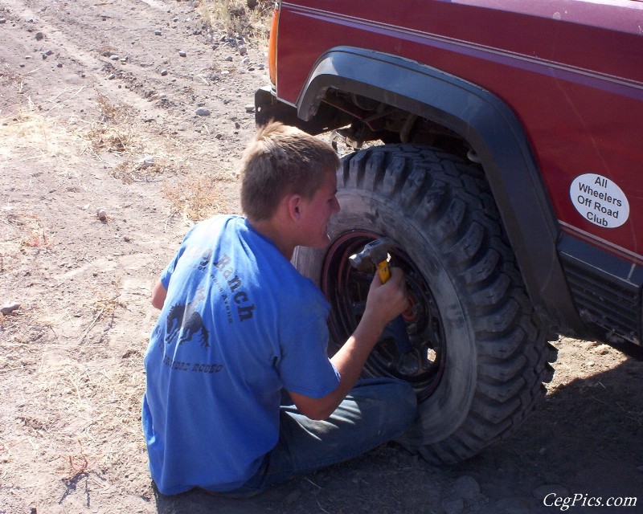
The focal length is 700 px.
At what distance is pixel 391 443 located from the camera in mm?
2998

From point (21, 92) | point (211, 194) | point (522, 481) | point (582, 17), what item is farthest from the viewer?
point (21, 92)

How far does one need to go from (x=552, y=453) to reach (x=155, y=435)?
1.62 metres

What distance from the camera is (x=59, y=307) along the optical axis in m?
3.94

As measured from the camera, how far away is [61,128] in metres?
6.44

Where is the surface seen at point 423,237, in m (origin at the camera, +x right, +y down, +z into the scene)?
(0.36, -0.07, 2.50)

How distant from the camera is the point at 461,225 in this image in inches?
96.0

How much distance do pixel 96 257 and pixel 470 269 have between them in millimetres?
2805

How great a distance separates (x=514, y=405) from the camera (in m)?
2.54

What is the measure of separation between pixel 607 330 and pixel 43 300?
121 inches

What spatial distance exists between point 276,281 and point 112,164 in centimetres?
389

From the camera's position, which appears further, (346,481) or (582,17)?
(346,481)

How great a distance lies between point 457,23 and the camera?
2279 mm

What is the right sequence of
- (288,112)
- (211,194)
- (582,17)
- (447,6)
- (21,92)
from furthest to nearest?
(21,92), (211,194), (288,112), (447,6), (582,17)

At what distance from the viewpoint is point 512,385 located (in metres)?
2.47

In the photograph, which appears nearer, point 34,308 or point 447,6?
point 447,6

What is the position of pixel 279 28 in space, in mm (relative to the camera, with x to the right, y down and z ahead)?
(-188, -1020, 3113)

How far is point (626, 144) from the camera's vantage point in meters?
1.89

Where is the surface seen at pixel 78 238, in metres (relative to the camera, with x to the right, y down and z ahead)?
(-1.61, -0.13, 4.62)

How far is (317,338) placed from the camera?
7.45 feet

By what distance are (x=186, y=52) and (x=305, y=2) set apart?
19.1 feet

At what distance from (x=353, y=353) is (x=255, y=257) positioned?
50 centimetres

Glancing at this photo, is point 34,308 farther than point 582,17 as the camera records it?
Yes
